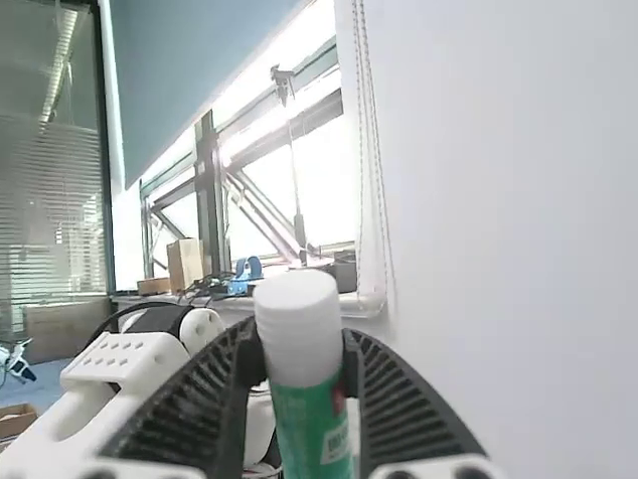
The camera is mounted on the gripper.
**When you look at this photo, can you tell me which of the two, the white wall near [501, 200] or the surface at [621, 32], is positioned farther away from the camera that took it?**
My answer is the white wall near [501, 200].

